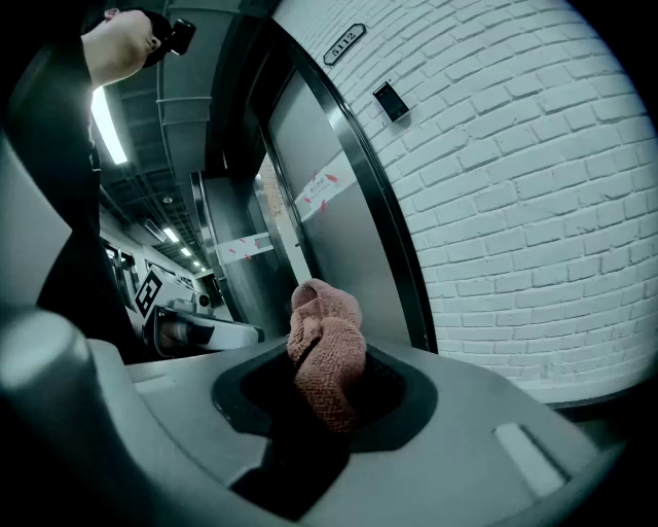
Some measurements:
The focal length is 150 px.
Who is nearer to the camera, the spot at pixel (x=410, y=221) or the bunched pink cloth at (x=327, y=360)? The bunched pink cloth at (x=327, y=360).
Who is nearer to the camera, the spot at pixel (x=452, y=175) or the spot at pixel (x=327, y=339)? The spot at pixel (x=327, y=339).
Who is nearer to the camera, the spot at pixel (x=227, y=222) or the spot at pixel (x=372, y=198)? The spot at pixel (x=372, y=198).
